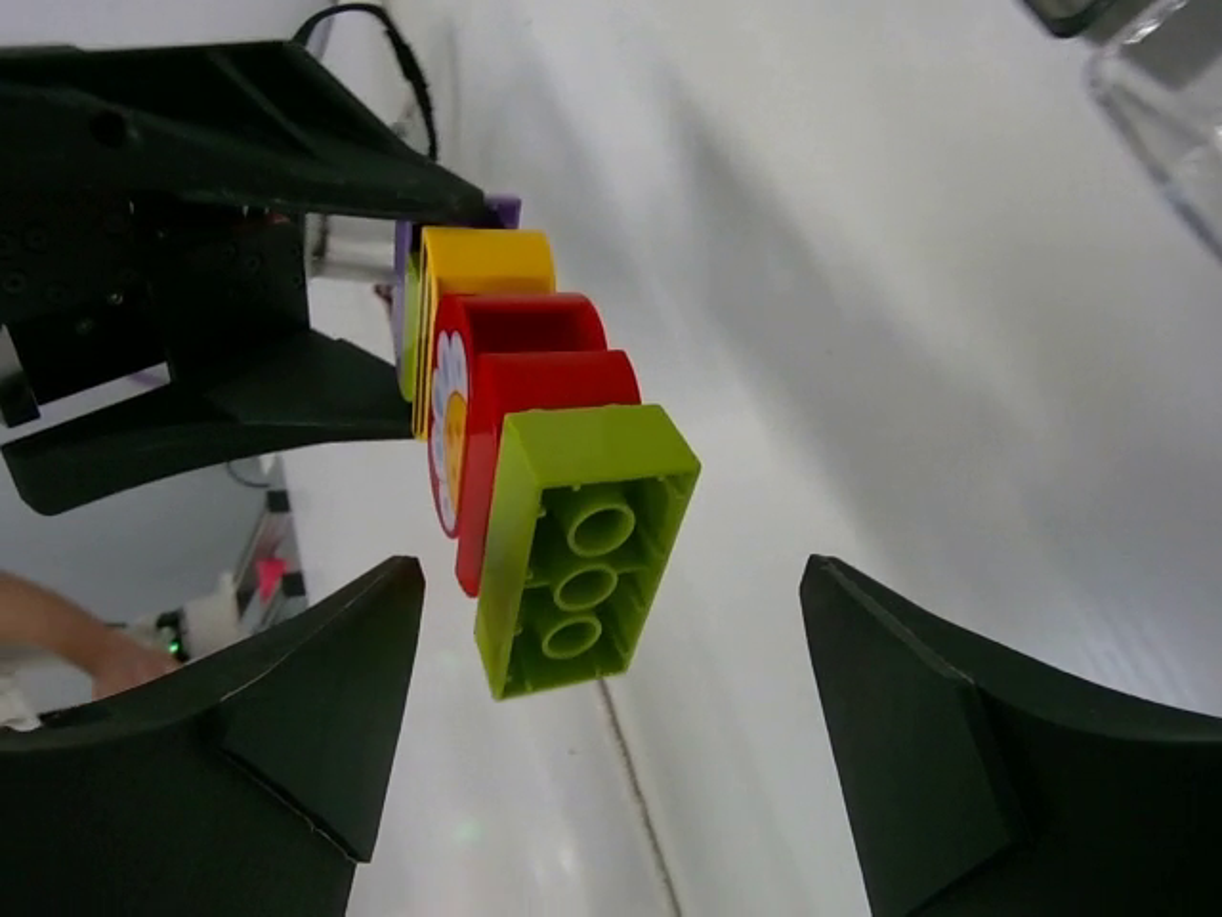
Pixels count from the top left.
- Could you tell me the width of the lime green lego at (596,482)?
- 3.5 cm.
